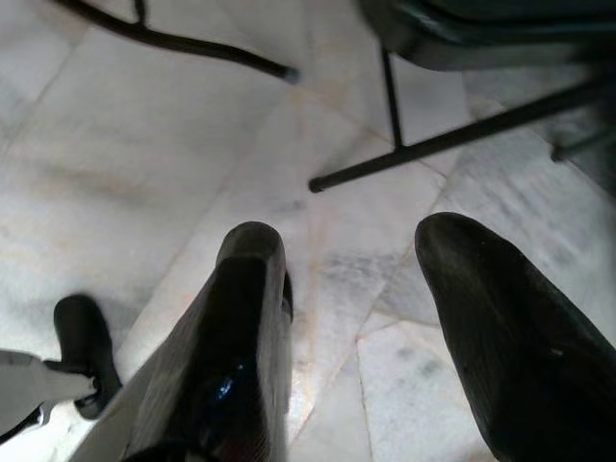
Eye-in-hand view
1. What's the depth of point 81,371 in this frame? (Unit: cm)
Roughly 57.4 cm.
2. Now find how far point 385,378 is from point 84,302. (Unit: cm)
Roughly 50.1 cm.
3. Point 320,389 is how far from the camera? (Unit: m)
Roughly 0.639 m.
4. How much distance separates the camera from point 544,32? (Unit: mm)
Roughly 235 mm.
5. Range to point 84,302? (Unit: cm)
Roughly 60.7 cm.
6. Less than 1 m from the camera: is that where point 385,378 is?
Yes.
